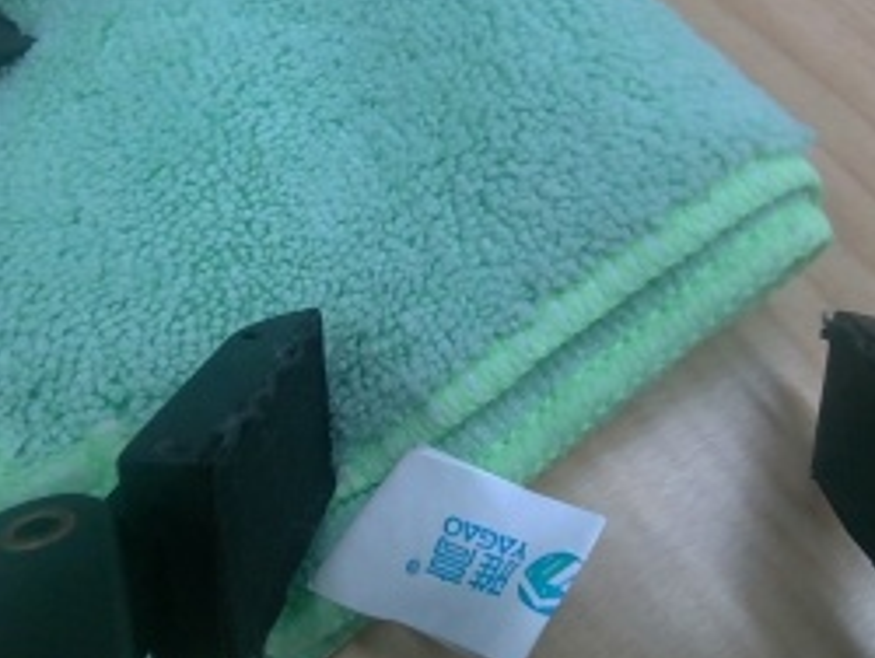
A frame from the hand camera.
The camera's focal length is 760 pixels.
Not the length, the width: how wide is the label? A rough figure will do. It measures about 2 centimetres.
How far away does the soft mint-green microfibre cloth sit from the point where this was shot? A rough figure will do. Roughly 10 centimetres from the viewpoint.
